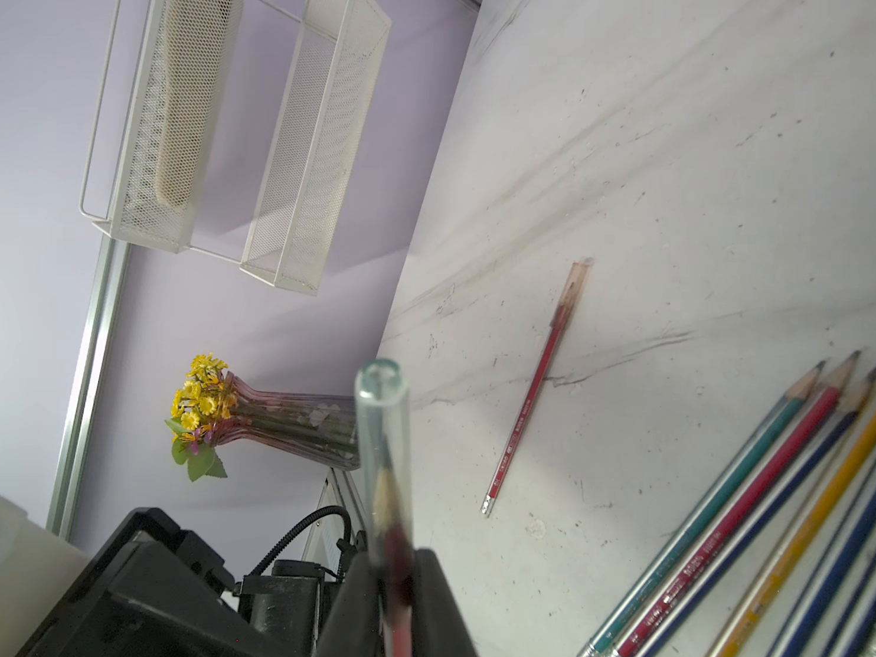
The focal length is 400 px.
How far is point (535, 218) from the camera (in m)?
0.357
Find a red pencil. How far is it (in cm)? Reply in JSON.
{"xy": [579, 269], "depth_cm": 29.2}
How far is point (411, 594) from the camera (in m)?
0.085
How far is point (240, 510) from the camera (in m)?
0.689
